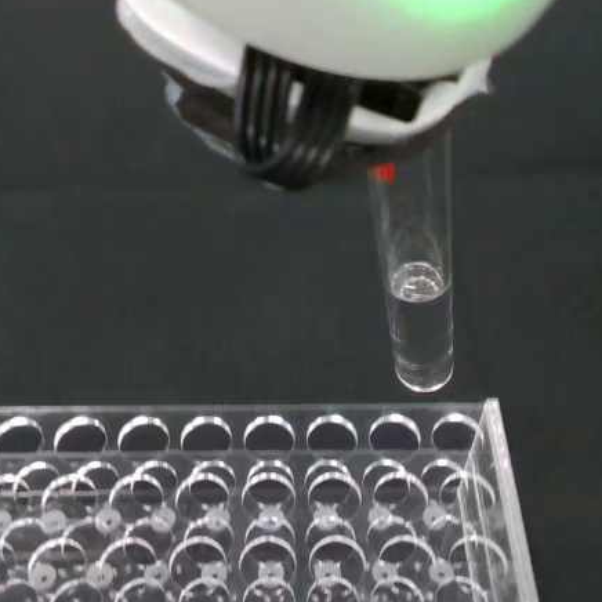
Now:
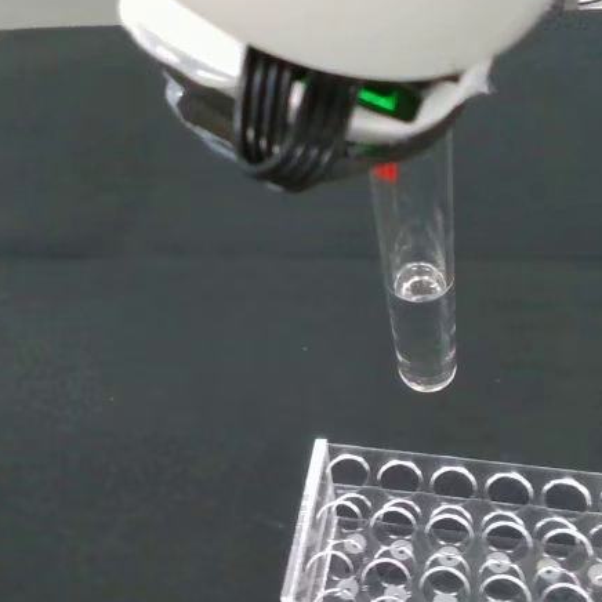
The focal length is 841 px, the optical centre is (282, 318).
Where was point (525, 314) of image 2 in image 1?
[169, 243]
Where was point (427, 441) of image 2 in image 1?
[45, 393]
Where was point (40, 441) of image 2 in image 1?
out of view
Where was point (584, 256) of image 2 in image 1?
[236, 178]
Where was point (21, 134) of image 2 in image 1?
out of view
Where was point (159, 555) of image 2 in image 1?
out of view
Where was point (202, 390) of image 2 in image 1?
out of view
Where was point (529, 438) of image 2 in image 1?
[159, 377]
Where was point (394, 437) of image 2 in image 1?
[7, 392]
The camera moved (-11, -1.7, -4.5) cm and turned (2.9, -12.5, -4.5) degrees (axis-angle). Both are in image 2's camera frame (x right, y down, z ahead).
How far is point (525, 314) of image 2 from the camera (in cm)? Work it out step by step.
Match in image 1: (169, 243)
Lens distortion: small
Corrected for the turn = (169, 243) rotated by (-2.9, 12.5, 4.5) degrees = (358, 285)
Parallax in x = 358 - 525 = -167 px
Pixels from centre = 358 - 282 = 76 px
Depth = (focal length × move right - pixels from centre × move ahead) / parallax = (841 × (-11) - 76 × (-4.5)) / (-167) = (-9251 - (-342)) / (-167) = -8909 / (-167) = 53.3 cm
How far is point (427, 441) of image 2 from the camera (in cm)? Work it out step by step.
Match in image 1: (45, 393)
Lens distortion: small
Corrected for the turn = (45, 393) rotated by (-2.9, 12.5, 4.5) degrees = (227, 421)
Parallax in x = 227 - 427 = -200 px
Pixels from centre = 227 - 282 = -55 px
Depth = (focal length × move right - pixels from centre × move ahead) / parallax = (841 × (-11) - (-55) × (-4.5)) / (-200) = (-9251 - 247.5) / (-200) = -9498.5 / (-200) = 47.5 cm
